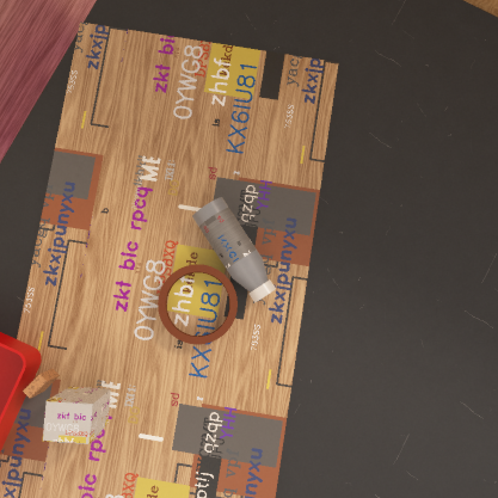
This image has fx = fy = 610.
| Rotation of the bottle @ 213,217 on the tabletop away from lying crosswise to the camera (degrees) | 57 |
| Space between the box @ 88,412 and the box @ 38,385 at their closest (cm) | 1.8 |
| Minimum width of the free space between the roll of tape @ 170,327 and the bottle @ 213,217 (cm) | 0.4 |
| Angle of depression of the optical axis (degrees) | 84 |
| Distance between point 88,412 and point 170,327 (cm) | 14.1 |
